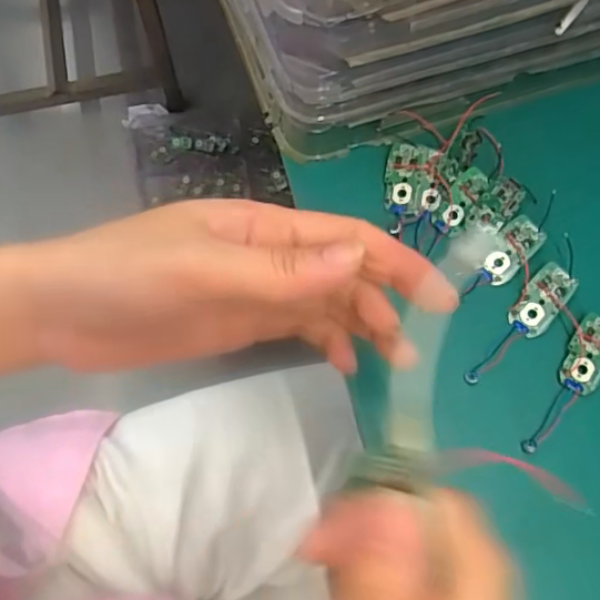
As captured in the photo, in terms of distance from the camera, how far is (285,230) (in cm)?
23.1

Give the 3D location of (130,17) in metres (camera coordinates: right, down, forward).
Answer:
(-0.349, -0.583, 1.293)

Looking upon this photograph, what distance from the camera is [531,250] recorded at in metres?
0.317

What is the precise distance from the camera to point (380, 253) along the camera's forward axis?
0.238m

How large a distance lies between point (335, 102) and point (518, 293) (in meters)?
0.130

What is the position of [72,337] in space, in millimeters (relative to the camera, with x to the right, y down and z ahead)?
(-83, 14, 235)

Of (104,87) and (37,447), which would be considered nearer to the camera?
(37,447)

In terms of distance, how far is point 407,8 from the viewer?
25.9 centimetres

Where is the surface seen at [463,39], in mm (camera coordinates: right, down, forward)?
(76, -121, 289)

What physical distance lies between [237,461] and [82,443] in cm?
10.9

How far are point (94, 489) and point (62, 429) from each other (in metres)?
0.064

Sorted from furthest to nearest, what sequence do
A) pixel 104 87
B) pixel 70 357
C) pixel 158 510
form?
pixel 104 87
pixel 158 510
pixel 70 357

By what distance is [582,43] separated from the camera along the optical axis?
32.8 cm

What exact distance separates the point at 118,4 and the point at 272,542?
3.935 feet

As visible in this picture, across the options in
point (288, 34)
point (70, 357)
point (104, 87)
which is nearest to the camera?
point (70, 357)

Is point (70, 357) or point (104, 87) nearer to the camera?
point (70, 357)

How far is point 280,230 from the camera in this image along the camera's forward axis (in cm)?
23.0

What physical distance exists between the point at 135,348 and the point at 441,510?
0.419 feet

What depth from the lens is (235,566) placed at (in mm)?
435

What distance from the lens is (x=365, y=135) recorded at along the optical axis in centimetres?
33.5

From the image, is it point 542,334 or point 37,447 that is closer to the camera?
point 542,334

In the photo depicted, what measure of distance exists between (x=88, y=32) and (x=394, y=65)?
4.196 ft

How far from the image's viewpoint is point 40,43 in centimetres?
144.7
